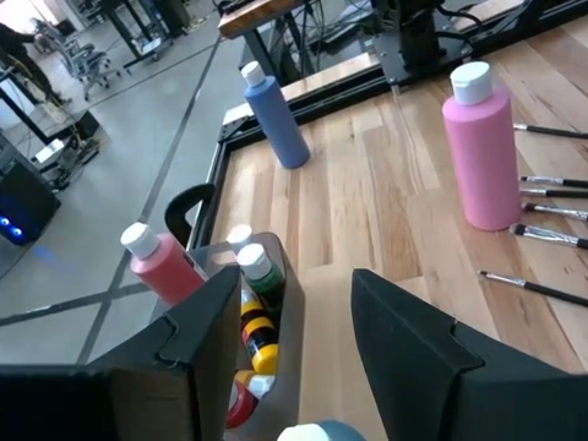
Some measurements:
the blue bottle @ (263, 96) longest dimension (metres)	0.168
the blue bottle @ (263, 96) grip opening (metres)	0.048
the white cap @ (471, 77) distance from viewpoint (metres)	0.300
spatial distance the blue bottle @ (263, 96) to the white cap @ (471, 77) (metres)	0.302
